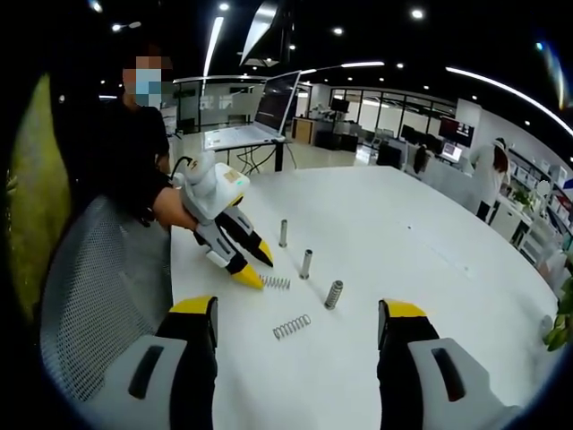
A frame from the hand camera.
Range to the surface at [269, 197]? That's 547mm.
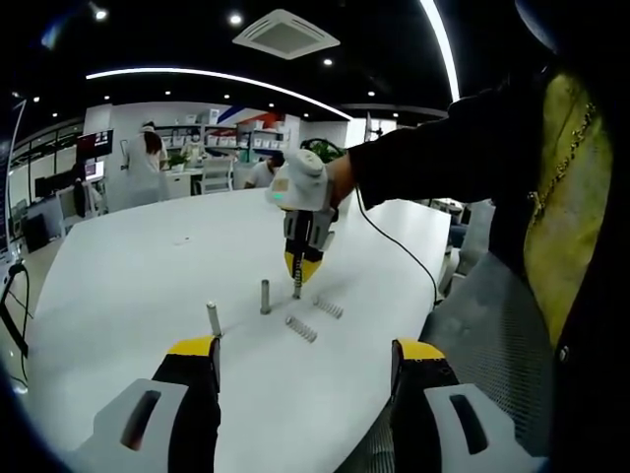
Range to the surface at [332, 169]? That's 290mm.
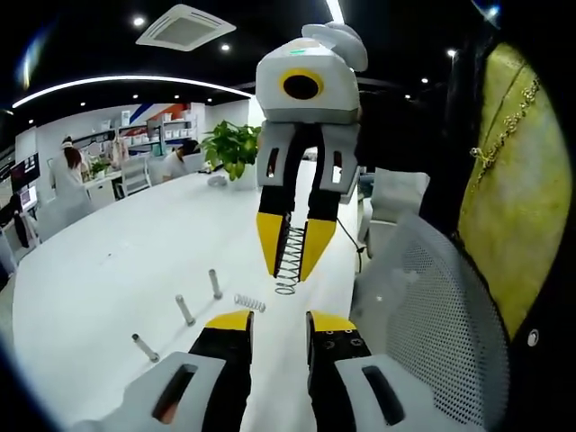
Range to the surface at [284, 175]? That's 144mm.
